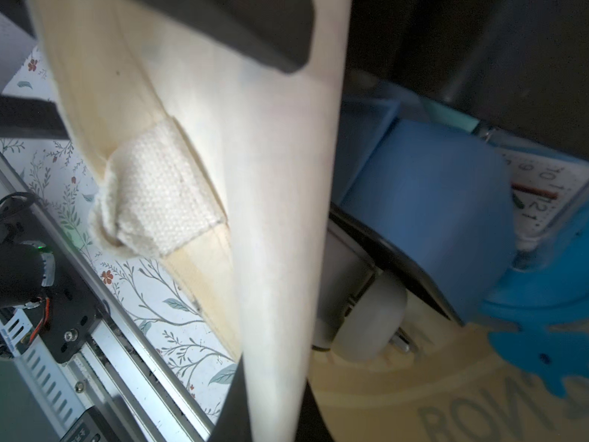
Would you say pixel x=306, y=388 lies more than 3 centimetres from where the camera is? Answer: yes
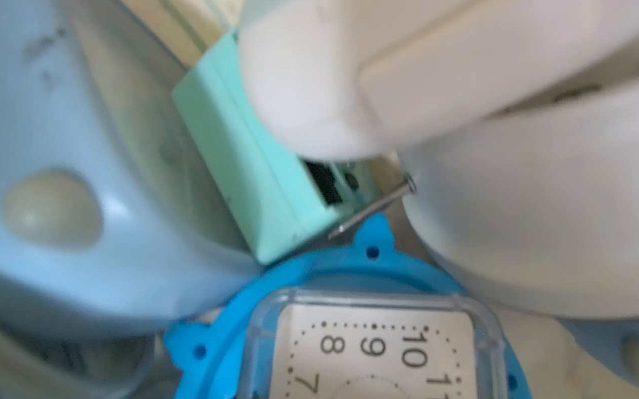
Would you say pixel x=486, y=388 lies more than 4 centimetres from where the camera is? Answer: yes
